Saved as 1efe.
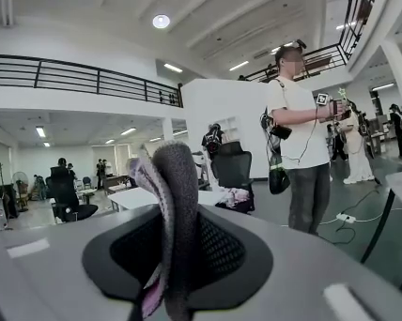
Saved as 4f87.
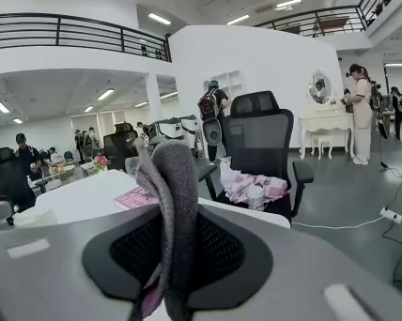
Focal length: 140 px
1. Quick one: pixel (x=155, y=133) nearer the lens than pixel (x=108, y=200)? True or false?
False.
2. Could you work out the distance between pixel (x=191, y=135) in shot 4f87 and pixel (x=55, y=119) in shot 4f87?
21.4 ft.
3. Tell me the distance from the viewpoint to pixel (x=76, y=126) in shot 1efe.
12.2 ft.
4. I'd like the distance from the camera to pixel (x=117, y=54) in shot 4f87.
7.5 ft.
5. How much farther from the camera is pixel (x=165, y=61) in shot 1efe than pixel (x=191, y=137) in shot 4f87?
4.7 ft.
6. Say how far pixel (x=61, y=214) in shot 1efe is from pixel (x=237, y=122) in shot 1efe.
14.1 ft.
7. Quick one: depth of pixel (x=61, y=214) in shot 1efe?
4.7 ft.
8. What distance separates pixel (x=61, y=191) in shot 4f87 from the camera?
2.2 ft.
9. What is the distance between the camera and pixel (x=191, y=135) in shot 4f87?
11.3 ft.
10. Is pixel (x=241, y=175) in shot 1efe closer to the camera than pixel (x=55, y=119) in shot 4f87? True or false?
True.
